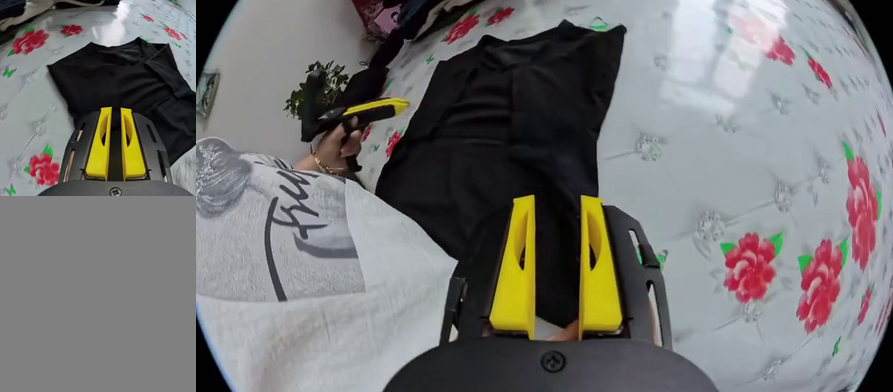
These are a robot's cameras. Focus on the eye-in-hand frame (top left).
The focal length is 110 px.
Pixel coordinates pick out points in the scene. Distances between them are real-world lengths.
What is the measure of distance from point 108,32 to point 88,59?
187 millimetres

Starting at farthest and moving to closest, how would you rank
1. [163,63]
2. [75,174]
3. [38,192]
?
[163,63]
[38,192]
[75,174]

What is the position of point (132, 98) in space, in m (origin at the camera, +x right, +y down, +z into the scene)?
(0.097, 0.001, 0.292)

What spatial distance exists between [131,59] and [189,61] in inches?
16.23

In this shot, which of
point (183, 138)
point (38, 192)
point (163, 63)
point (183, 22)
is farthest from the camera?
point (183, 22)

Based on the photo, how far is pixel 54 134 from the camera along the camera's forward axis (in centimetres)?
24.5

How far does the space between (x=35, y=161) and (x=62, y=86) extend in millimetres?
200

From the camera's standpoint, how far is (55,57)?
0.327 m

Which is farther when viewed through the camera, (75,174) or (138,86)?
(138,86)

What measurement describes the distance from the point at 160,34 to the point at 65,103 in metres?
0.592

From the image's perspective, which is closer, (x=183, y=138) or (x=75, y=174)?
(x=75, y=174)

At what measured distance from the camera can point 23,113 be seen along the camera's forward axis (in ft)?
0.832

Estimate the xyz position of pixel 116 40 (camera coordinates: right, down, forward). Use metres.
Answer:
(0.064, -0.229, 0.394)

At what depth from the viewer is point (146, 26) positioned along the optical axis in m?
0.489

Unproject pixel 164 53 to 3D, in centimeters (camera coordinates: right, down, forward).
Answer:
(26.1, -19.0, 36.8)

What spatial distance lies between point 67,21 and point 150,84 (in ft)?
1.433

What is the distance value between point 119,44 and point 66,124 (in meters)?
0.336

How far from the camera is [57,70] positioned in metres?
0.296

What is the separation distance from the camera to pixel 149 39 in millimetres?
440

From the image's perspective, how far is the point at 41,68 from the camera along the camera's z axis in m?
0.308

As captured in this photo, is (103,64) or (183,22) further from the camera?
(183,22)

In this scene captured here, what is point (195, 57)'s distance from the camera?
0.488m

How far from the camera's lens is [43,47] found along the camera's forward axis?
341 millimetres
